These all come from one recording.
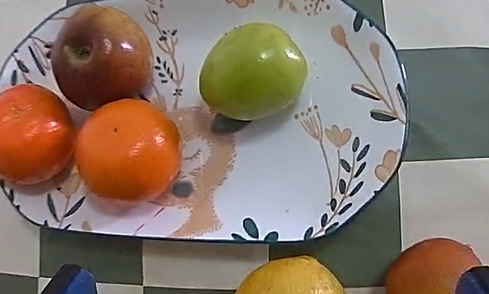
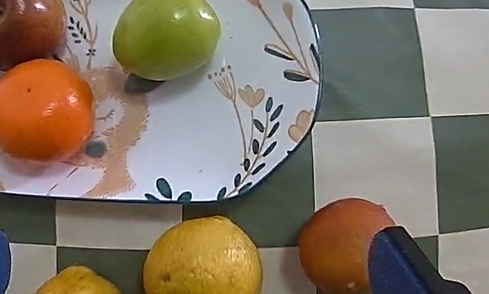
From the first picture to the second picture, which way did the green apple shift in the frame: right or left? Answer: left
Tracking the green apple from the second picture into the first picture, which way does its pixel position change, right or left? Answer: right
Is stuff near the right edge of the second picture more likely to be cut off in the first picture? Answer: yes
